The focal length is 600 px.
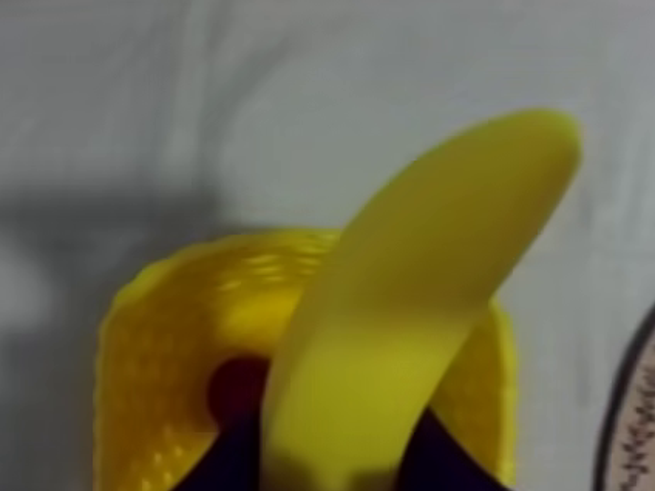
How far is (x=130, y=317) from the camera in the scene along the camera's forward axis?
26.6 centimetres

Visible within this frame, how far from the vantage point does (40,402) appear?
368 millimetres

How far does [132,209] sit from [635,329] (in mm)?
341

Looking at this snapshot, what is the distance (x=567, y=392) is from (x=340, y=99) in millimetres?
240

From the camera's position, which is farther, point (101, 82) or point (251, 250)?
point (101, 82)

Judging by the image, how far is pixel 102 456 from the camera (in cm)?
25.9

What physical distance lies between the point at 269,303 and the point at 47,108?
228 millimetres

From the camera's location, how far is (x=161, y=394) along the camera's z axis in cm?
30.3

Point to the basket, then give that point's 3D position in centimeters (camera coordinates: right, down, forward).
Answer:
[144, 386], at (-9.3, 7.2, 28.9)

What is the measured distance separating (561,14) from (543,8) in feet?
0.05

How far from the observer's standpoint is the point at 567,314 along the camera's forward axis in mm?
357

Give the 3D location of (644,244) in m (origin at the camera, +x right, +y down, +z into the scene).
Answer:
(0.212, 0.000, 0.359)

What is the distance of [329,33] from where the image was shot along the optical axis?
0.39 m

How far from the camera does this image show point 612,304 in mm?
355

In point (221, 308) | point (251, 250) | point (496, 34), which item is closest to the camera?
point (251, 250)

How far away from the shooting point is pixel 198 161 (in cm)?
38.4

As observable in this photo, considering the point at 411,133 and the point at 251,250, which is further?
the point at 411,133

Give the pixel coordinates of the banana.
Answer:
(414, 309)

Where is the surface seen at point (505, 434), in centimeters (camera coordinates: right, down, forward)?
(7.6, 8.1, 23.9)
